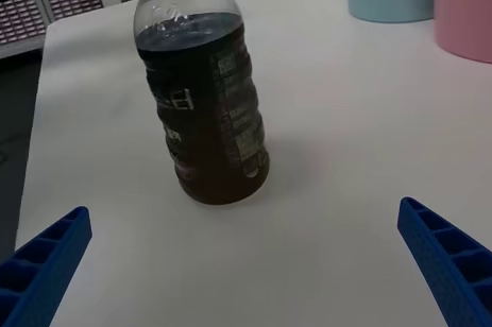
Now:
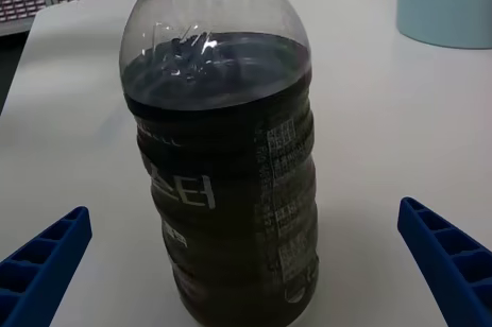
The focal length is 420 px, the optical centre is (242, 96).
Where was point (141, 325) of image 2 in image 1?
[158, 206]
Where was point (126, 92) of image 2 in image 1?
[139, 47]
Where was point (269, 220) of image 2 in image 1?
[226, 116]
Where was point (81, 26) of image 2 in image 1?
[88, 33]
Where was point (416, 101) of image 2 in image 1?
[353, 63]
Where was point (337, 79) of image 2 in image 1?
[296, 53]
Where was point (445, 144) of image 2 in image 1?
[369, 88]
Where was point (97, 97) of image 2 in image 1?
[110, 84]
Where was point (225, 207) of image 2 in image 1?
[199, 108]
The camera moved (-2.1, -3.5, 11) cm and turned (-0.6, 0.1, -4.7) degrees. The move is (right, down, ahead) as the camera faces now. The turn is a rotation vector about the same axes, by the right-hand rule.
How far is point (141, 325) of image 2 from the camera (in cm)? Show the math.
Match in image 1: (158, 206)
Lens distortion: small
Without the rotation = (158, 206) rotated by (0.6, -0.1, 4.7) degrees = (149, 194)
Parallax in y = 194 − 325 = -131 px
Pixels from centre = 194 − 96 = 98 px
Depth = (focal length × move down − pixels from centre × move ahead) / parallax = (420 × (-3.5) − 98 × 11) / (-131) = (-1470 − 1078) / (-131) = -2548 / (-131) = 19.5 cm
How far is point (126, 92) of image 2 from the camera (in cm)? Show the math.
Match in image 1: (139, 47)
Lens distortion: small
Without the rotation = (139, 47) rotated by (0.6, -0.1, 4.7) degrees = (143, 34)
Parallax in y = 34 − 92 = -58 px
Pixels from centre = 34 − 96 = -62 px
Depth = (focal length × move down − pixels from centre × move ahead) / parallax = (420 × (-3.5) − (-62) × 11) / (-58) = (-1470 − (-682)) / (-58) = -788 / (-58) = 13.6 cm
